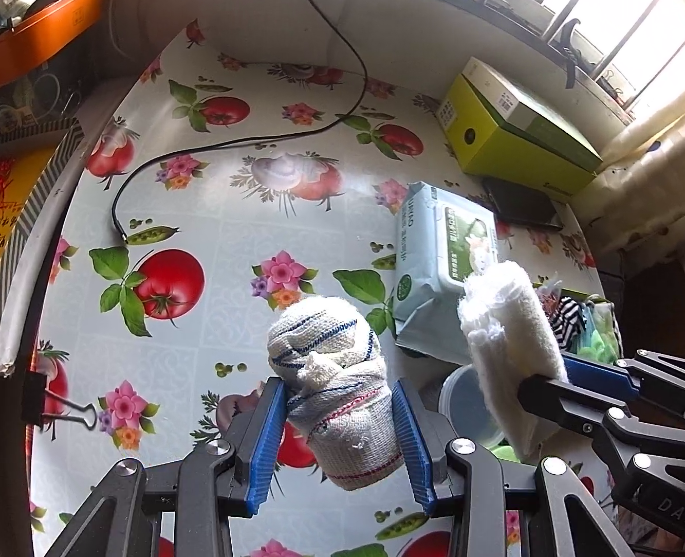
The point at <191, 271> lies at roughly 26.3 centimeters from the camera.
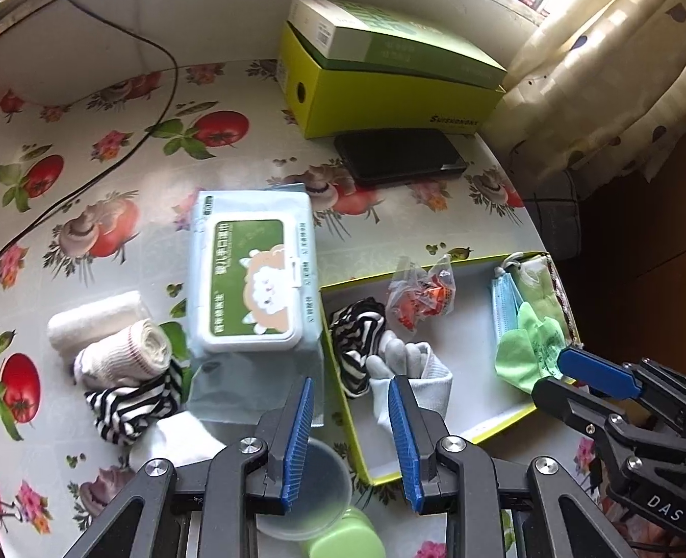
The point at <114, 350> lies at roughly 16.5 centimeters from the camera.
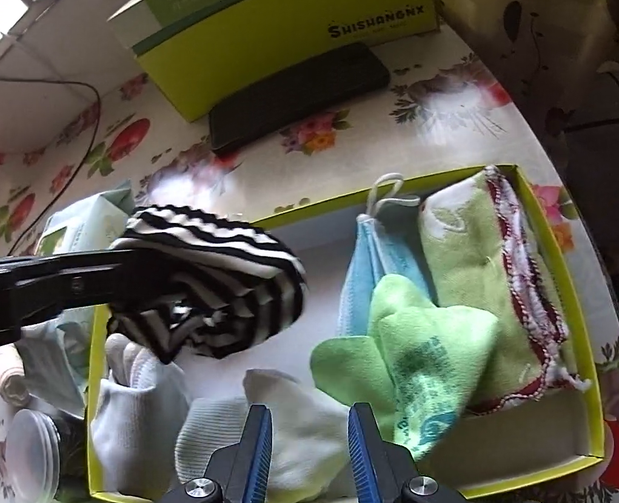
The point at <51, 74> lies at roughly 42.5 centimeters from the camera.
